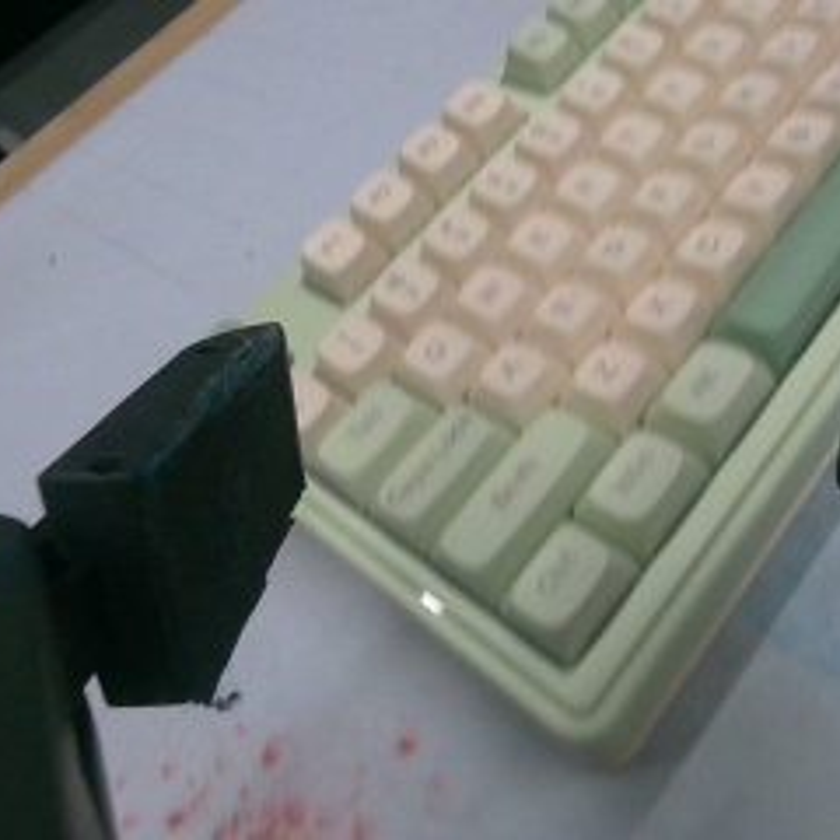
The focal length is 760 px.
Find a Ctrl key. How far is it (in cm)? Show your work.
Pixel: (572, 586)
Edge pixels: (533, 640), (602, 543)
Span in pixels = sqrt((602 - 533)^2 + (640 - 543)^2) = 119 px
Actual span: about 2.1 cm
Distance = focal length * actual span / span in pixels = 760 * 2.1 / 119 = 13.4 cm
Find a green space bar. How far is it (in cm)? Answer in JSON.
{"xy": [806, 271], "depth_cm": 15.6}
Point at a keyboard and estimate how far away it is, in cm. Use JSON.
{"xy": [579, 295], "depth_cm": 16.8}
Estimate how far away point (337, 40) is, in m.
0.338
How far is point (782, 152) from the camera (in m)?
0.174
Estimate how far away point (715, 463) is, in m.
0.146
